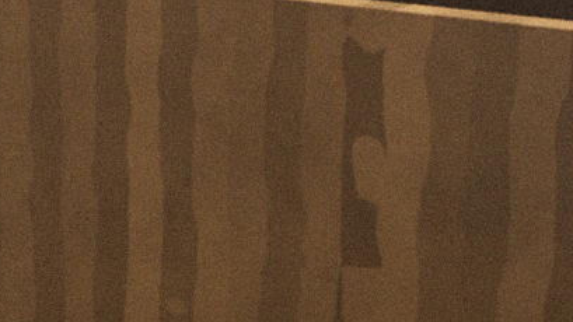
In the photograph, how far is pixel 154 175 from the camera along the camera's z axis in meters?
0.448

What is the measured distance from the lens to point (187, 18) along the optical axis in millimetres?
422

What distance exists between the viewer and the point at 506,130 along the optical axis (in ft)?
1.226

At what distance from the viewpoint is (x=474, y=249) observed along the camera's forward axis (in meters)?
0.391

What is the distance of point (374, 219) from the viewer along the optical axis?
40.7cm

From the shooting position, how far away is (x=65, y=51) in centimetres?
45.3
